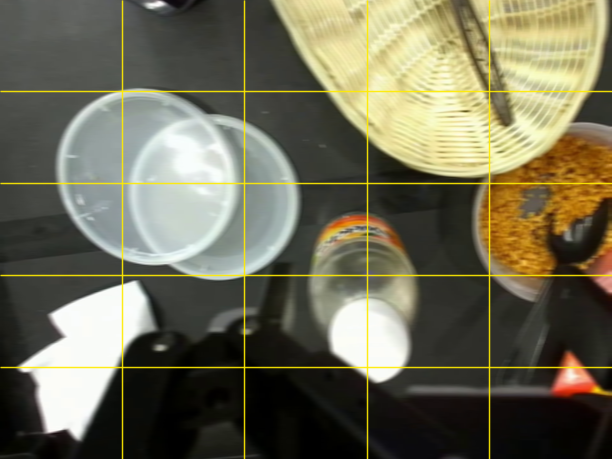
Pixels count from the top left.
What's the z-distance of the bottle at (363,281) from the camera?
8.6 in.
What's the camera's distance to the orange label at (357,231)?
10.7 in.
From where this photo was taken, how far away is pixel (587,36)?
9.6 in.
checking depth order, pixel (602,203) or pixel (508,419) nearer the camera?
Pixel (508,419).
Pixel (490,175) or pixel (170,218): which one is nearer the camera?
Pixel (490,175).
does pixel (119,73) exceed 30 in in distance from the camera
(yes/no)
No.
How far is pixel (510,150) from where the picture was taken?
10.4 in.
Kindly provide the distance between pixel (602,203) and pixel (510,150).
3.5 in.
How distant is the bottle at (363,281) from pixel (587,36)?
7.1 in.
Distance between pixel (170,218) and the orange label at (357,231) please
5.6 in.
